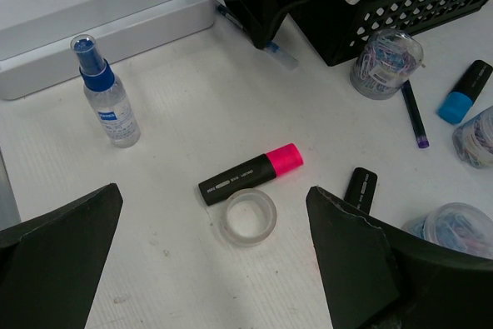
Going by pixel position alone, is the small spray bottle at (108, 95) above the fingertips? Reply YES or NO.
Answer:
YES
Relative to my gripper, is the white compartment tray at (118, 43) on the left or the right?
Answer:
left
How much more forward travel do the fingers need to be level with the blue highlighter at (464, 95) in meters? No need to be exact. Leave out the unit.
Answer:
0.21
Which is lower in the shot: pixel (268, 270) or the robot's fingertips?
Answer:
pixel (268, 270)
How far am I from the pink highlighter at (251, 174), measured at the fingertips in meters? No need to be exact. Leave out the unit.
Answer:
0.17
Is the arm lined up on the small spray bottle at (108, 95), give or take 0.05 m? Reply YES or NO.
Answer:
NO
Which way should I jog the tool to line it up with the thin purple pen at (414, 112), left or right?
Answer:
right
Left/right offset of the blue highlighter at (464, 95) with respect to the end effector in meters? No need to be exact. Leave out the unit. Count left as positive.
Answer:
-0.27
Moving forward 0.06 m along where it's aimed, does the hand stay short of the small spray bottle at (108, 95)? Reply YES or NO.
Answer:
YES
